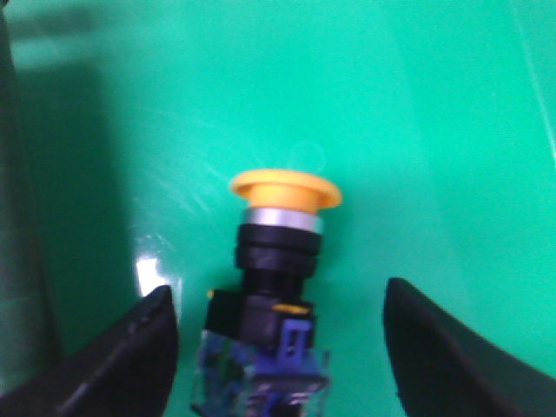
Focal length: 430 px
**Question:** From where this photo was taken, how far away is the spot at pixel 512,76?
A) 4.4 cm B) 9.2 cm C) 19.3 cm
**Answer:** C) 19.3 cm

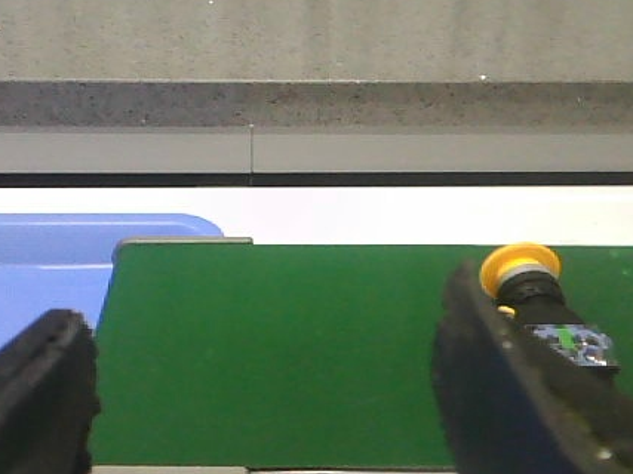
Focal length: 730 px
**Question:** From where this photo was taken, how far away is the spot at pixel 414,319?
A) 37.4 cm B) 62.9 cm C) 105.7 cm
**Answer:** A) 37.4 cm

